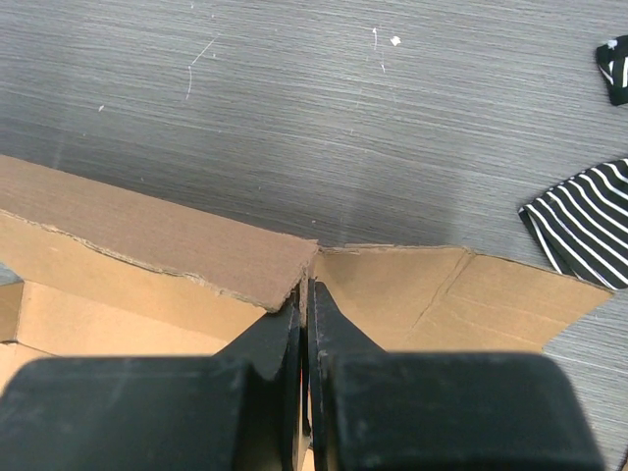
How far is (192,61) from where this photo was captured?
332mm

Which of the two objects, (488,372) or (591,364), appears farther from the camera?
(591,364)

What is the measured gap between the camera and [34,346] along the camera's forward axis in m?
0.340

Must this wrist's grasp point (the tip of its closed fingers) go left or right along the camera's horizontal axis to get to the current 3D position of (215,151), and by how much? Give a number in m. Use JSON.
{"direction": "left", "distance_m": 0.077}

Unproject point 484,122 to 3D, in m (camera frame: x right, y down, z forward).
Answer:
(0.140, -0.094, 0.306)

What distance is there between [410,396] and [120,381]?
0.083 feet

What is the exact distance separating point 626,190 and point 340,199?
21.1 cm

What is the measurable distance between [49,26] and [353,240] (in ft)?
1.102

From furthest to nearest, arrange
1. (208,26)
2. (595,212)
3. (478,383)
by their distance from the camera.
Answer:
(208,26) → (595,212) → (478,383)

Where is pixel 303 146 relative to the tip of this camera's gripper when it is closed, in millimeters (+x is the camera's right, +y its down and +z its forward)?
(-2, -95, 171)

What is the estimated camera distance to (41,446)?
0.031 meters

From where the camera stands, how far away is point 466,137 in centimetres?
30.8

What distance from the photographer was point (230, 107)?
0.327m

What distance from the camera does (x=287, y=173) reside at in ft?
1.053

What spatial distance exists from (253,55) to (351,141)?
0.113 meters

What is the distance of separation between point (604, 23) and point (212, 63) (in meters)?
0.316

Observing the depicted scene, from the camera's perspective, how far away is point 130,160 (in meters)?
0.335

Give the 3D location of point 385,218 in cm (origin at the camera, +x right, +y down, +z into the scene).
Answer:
(6.2, -1.8, 31.3)

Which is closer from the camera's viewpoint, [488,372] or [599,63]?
[488,372]

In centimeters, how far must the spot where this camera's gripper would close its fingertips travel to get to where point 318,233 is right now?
17.0

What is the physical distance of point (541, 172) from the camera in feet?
0.988

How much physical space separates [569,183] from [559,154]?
24 mm

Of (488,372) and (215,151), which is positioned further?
(215,151)

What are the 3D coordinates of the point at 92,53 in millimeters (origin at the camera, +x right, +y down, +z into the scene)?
(-193, -167, 341)

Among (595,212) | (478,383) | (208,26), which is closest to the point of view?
(478,383)

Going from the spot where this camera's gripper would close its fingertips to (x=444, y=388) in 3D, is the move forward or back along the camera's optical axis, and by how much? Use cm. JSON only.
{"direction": "back", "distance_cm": 11.6}

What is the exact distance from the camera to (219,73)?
12.96 inches
